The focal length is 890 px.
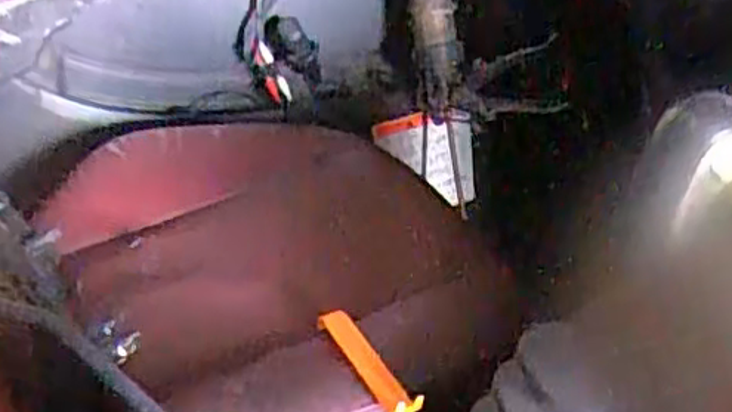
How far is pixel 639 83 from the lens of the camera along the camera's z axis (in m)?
1.131

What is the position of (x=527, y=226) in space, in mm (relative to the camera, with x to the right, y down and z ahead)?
(159, 21, 867)

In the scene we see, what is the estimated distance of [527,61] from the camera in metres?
1.117

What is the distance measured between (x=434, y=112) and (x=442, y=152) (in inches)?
3.67

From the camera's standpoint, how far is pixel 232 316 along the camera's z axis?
0.857m

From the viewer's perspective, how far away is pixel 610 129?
47.57 inches

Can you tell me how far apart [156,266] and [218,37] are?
1.328 feet

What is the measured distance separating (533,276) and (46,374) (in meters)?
0.451

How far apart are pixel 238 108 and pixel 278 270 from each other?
37.7 cm

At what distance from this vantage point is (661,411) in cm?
47.6

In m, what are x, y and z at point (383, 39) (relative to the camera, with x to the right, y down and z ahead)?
(0.028, -0.251, 1.354)

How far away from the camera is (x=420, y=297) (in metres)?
0.884

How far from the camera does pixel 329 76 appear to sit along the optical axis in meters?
1.240

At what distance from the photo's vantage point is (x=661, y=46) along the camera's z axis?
41.13 inches

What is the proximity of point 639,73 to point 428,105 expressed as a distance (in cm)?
28.8

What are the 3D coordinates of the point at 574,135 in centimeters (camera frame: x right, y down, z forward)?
(28.9, -9.7, 121.9)

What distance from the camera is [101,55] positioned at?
117.7 cm

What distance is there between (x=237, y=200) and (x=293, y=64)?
0.294m
